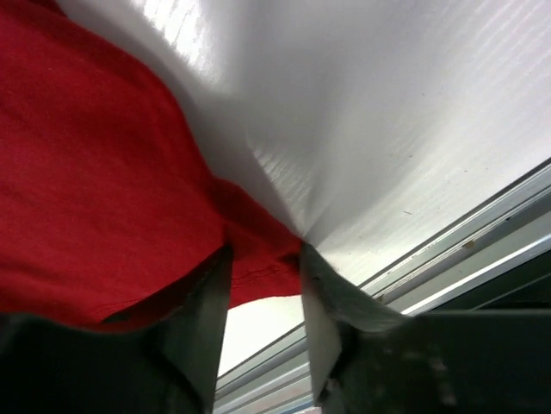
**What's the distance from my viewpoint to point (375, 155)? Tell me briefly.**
Estimated at 12.2 cm.

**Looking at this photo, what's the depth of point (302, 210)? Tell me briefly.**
Estimated at 14.4 cm.

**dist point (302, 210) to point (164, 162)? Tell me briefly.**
I get 5.9 cm.

